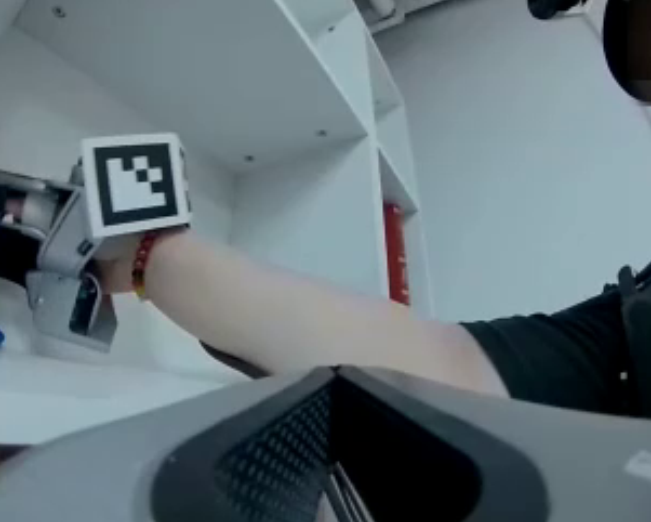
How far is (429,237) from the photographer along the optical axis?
100.0 centimetres

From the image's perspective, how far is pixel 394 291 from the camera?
1.845 feet

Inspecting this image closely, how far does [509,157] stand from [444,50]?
576 millimetres

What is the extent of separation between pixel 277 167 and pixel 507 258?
2.379 feet

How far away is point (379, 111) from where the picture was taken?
2.581 ft

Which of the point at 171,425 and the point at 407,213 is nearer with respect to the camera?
the point at 171,425

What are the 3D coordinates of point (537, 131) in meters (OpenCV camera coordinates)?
(0.691, -0.402, 0.896)

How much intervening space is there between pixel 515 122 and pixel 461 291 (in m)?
0.595

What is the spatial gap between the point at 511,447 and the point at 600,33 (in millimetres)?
1515

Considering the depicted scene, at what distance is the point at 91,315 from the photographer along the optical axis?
21.8cm

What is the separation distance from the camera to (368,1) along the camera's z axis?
103.5cm

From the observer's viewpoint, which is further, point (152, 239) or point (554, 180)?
point (554, 180)

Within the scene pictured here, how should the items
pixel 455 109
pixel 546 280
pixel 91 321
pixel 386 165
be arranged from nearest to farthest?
pixel 91 321
pixel 386 165
pixel 546 280
pixel 455 109

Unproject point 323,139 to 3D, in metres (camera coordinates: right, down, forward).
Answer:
(-0.003, -0.170, 0.438)

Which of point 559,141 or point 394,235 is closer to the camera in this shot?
point 394,235

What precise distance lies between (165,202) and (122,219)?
0.032 m

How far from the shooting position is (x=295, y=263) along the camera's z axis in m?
0.442

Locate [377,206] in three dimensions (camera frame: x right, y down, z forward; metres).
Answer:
(0.068, -0.070, 0.418)

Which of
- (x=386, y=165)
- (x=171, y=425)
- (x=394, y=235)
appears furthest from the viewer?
(x=394, y=235)

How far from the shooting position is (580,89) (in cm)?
84.2

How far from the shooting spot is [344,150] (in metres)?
0.443

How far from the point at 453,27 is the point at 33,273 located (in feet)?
5.164

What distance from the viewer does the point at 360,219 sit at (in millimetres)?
415
